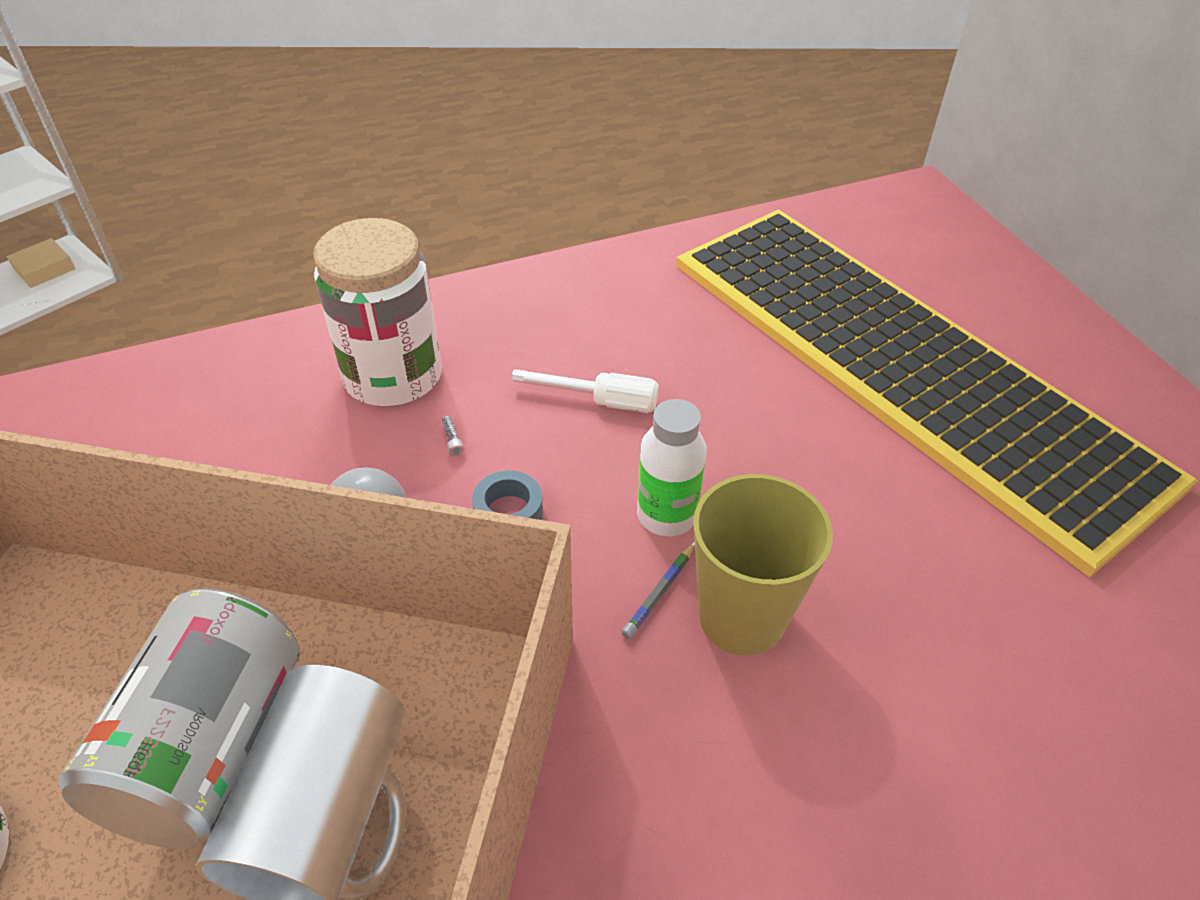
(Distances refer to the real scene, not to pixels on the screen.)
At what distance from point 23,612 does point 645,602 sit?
1.326 ft

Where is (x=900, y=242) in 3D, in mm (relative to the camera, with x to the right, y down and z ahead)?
(289, -200, 895)

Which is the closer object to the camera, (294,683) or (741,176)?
(294,683)

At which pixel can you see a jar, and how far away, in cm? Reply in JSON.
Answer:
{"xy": [378, 310], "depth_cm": 66.2}

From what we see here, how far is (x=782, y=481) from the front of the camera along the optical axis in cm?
56.1

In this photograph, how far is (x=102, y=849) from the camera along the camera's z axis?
1.655ft

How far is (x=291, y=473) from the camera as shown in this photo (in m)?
0.69

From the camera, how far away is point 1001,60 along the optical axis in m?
0.86

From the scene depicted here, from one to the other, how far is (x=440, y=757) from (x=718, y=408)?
1.135 feet

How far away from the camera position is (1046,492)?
2.186ft

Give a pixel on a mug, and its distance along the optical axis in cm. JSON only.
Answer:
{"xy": [311, 793], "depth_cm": 43.6}

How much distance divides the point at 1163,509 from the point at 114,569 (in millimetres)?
729

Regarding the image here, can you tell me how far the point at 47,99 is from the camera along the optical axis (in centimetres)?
263.3

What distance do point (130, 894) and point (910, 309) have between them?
697mm

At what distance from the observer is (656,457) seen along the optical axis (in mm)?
604

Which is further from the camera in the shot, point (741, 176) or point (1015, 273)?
point (741, 176)

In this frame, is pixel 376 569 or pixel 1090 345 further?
pixel 1090 345

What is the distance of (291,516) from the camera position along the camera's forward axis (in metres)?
0.55

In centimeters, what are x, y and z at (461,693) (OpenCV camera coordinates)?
(-8.5, 14.9, 56.9)
